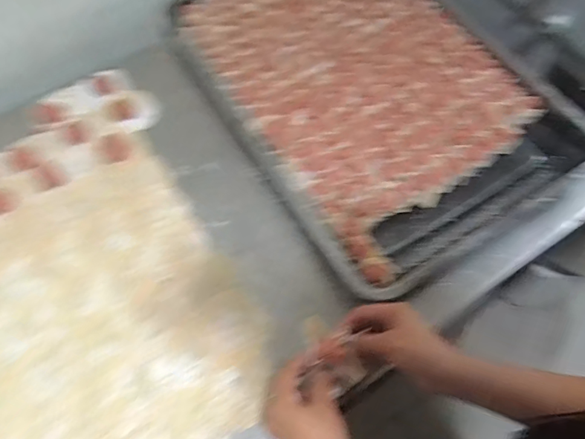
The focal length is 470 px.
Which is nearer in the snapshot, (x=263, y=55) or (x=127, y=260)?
(x=127, y=260)

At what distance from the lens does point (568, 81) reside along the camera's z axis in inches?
32.80

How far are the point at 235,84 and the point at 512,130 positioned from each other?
389 millimetres

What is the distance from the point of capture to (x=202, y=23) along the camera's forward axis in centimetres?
73.7

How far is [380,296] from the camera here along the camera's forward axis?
51.5 cm

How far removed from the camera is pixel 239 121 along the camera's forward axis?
2.144 ft

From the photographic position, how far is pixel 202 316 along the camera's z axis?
56.6 cm

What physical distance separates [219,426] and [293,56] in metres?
0.508

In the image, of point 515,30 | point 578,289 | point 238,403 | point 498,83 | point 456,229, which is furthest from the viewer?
point 578,289

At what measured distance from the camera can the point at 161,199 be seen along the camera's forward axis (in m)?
0.635

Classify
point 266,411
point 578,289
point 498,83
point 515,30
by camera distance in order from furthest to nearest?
1. point 578,289
2. point 515,30
3. point 498,83
4. point 266,411

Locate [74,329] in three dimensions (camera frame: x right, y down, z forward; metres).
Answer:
(-0.253, 0.128, 0.563)

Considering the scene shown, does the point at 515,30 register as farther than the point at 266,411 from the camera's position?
Yes

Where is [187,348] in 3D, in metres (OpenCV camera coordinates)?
(-0.120, 0.148, 0.547)

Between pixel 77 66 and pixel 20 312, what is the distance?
42.0 centimetres

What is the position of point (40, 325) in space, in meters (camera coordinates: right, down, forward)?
(-0.294, 0.123, 0.566)

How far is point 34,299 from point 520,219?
59.9 centimetres

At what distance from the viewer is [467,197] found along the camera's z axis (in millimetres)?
608

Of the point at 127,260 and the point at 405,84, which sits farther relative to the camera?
the point at 405,84

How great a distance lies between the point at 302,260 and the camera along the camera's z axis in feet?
1.878

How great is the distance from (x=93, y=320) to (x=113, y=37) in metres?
0.459

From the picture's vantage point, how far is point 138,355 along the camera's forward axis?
545 mm

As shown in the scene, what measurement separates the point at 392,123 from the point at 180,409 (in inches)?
17.32
